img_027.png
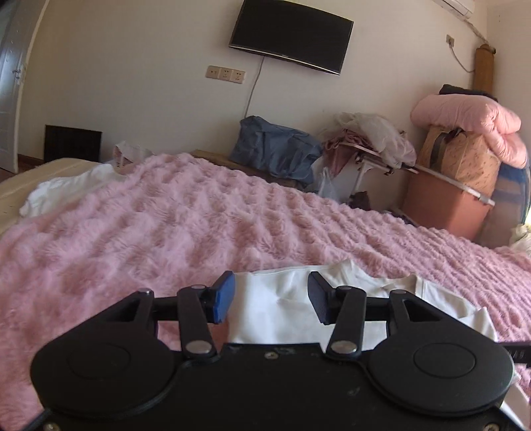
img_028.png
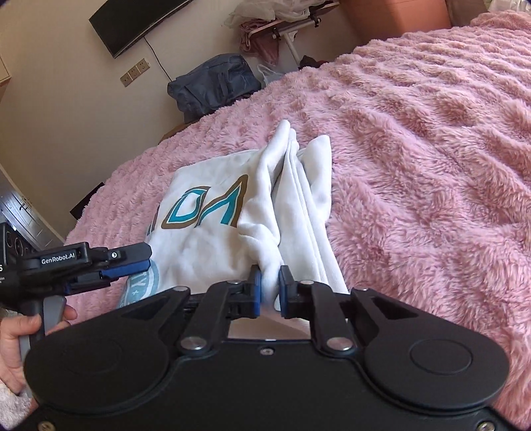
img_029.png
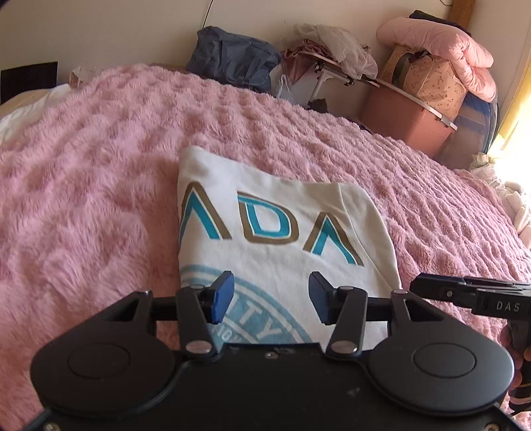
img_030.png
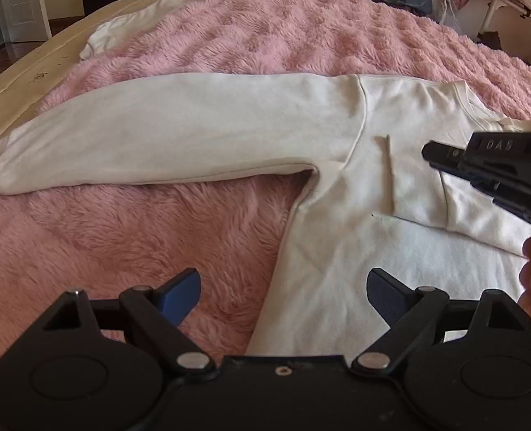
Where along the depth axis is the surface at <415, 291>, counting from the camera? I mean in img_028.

0.4 feet

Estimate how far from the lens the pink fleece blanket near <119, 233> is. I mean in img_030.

0.7 feet

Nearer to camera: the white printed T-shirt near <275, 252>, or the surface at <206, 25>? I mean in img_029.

The white printed T-shirt near <275, 252>

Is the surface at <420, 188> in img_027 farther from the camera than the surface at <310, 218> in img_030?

Yes

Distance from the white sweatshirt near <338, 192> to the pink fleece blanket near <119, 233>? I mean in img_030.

0.6 feet

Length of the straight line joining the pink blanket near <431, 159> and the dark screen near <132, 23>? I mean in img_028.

5.8 feet

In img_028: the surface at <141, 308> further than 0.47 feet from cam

No

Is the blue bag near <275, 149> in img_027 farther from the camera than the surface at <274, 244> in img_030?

Yes

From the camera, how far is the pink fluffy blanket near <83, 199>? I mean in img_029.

0.7 feet

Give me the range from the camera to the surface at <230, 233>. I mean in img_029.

0.8 feet

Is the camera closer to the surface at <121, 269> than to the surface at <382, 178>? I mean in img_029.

Yes

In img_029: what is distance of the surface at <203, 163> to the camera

1.0 feet

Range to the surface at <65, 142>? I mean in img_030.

0.9 feet

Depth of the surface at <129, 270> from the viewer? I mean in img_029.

0.6 feet

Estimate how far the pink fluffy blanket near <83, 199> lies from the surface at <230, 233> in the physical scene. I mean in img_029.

0.6 feet

